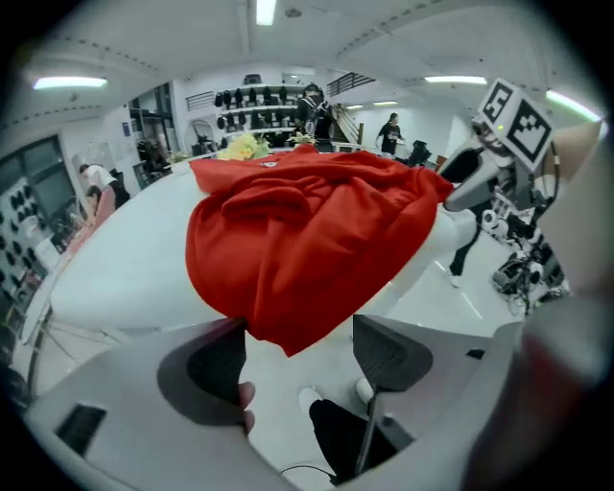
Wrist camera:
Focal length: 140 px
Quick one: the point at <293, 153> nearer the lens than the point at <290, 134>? Yes
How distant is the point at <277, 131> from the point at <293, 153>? 2.91 m
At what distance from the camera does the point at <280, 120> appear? 2.22 m
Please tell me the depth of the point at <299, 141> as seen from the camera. 0.45 m
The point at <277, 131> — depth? 2.37 m
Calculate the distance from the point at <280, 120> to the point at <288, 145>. 0.52 m
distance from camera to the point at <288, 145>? 2.60 m
